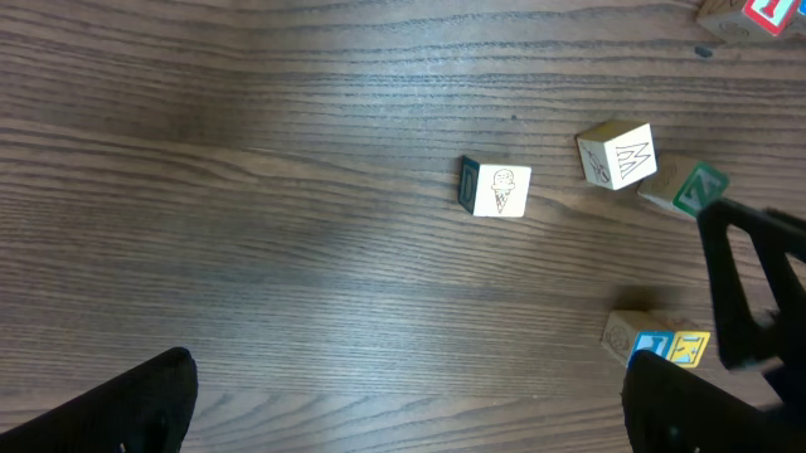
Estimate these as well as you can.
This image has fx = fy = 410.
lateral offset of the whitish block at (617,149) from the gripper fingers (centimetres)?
My estimate is 12.1 cm right.

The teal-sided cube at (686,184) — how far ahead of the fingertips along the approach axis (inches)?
The teal-sided cube at (686,184) is 6.4 in ahead.

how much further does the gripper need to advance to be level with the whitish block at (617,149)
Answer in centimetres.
The whitish block at (617,149) is 15.6 cm ahead.

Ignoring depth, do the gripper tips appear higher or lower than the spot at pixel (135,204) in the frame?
The gripper tips are lower in the frame.

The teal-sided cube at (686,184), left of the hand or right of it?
Right for the teal-sided cube at (686,184).

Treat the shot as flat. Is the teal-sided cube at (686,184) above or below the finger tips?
In the shot, the teal-sided cube at (686,184) is above the finger tips.

